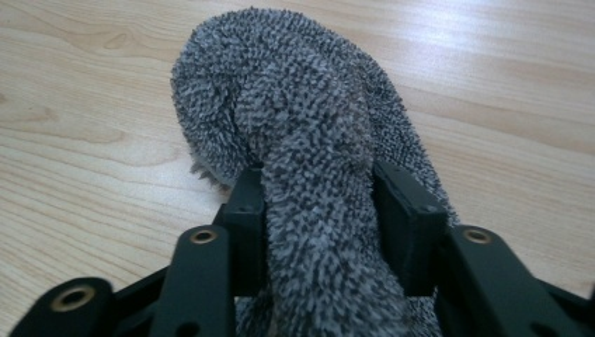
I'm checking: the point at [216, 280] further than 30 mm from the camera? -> yes
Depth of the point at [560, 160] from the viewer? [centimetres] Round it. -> Somewhere near 13 cm.
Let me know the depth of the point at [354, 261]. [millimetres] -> Roughly 69 mm from the viewpoint.
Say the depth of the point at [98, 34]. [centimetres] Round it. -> About 19 cm.
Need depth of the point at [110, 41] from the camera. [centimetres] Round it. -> Around 19 cm.
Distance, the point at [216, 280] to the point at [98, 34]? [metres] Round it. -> Approximately 0.20 m.
